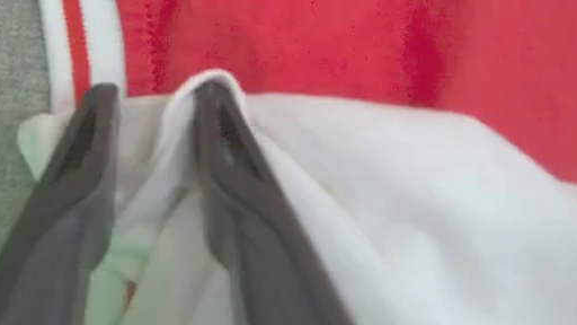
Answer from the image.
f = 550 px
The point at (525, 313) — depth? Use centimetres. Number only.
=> 12.8
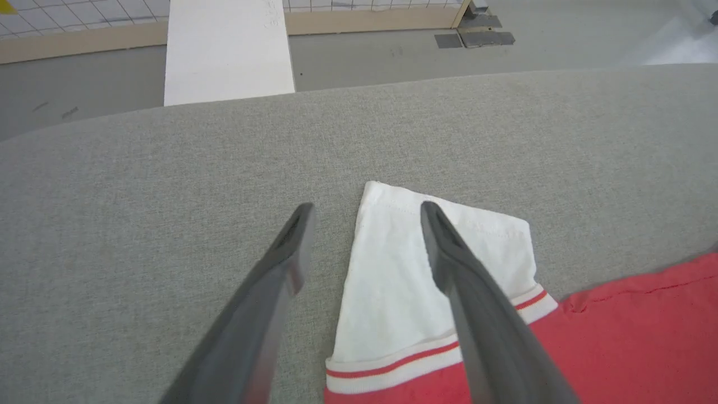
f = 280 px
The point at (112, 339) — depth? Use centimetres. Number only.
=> 16.6
